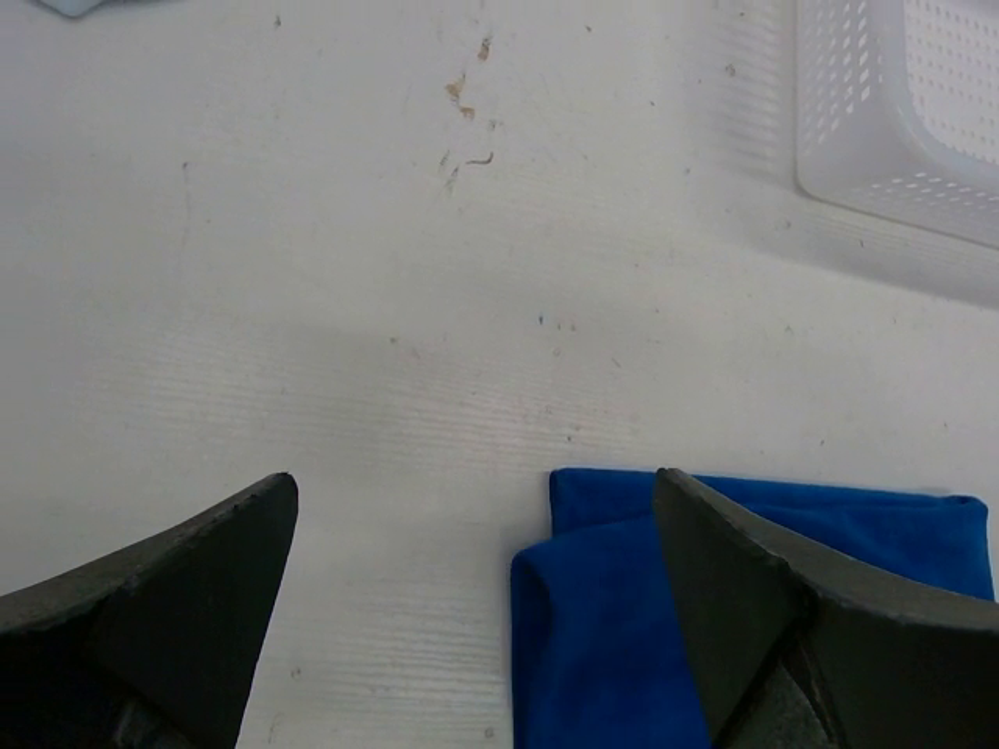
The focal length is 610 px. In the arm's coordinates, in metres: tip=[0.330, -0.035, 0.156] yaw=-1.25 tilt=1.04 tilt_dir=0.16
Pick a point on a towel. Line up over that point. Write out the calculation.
Towel: at (601, 624)
Going straight down, the gripper lands at: (405, 482)
Error right in the picture ~ 0.097 m
Error up in the picture ~ -0.068 m
Picture right, in the arm's axes = (cos(yaw), sin(yaw)) = (cos(-1.25), sin(-1.25)) = (0.315, -0.949)
Picture up, in the arm's axes = (-sin(yaw), cos(yaw)) = (0.949, 0.315)
Move = error right * picture right + error up * picture up = 0.097 * (0.315, -0.949) + (-0.068) * (0.949, 0.315) = (-0.034, -0.113) m
Goal = tip + move = (0.330, -0.035) + (-0.034, -0.113) = (0.296, -0.148) m
Distance to move = sqrt((-0.034)**2 + (-0.113)**2) = 0.118 m
Lined up before moving (within 0.02 m)? 0.118 >= 0.02, so no
